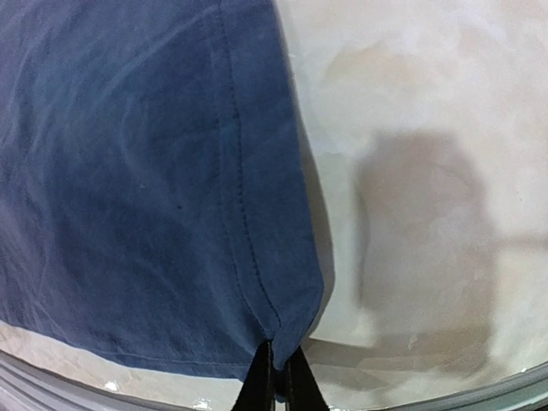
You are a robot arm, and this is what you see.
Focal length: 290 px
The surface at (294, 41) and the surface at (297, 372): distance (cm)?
Roughly 9.5 centimeters.
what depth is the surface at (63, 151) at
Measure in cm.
Roughly 10.1 centimeters.
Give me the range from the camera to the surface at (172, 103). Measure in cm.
Roughly 8.6 centimeters.
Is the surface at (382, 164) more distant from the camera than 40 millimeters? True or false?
True.
